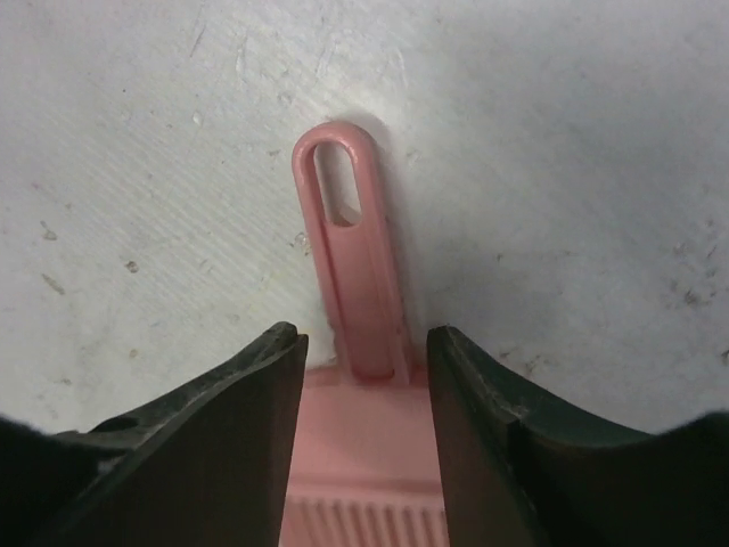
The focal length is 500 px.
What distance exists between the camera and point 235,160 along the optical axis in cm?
14.9

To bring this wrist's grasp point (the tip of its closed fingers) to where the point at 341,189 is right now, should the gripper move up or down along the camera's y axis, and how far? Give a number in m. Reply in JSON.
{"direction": "up", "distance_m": 0.042}

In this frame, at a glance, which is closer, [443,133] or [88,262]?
[443,133]

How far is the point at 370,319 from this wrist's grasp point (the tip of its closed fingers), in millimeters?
6

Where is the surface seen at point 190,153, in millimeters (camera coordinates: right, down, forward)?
(-54, -37, 153)

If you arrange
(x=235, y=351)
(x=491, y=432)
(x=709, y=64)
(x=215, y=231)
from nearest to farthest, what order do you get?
(x=491, y=432), (x=709, y=64), (x=215, y=231), (x=235, y=351)

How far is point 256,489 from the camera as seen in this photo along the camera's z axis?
0.306 ft

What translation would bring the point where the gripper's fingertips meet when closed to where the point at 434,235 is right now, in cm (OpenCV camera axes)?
(2.0, -2.9, -0.9)

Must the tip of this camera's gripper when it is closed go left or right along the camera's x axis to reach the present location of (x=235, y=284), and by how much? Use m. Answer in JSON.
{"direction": "left", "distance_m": 0.044}

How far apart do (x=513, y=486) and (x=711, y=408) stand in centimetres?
10.7

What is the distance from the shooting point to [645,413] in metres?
0.144

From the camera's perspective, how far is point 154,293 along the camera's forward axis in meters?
0.185

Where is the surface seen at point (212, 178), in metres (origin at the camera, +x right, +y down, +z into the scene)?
(-0.047, -0.030, 0.155)

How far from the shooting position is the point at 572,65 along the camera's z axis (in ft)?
0.364

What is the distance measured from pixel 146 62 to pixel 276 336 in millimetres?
90

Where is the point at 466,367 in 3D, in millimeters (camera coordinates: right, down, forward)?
(21, 20, 104)

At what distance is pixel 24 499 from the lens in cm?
3.7

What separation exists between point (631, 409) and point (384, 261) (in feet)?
0.283

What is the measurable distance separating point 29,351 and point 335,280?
168mm

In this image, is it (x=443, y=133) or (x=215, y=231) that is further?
(x=215, y=231)

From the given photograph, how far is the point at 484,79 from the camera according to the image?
0.118 meters

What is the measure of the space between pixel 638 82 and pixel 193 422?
11.4 cm

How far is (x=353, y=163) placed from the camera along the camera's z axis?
0.445 feet

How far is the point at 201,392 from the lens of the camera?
0.294 ft

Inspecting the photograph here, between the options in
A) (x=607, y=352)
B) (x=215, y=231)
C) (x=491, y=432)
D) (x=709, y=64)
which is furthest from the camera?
(x=215, y=231)

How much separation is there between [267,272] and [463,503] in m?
0.096
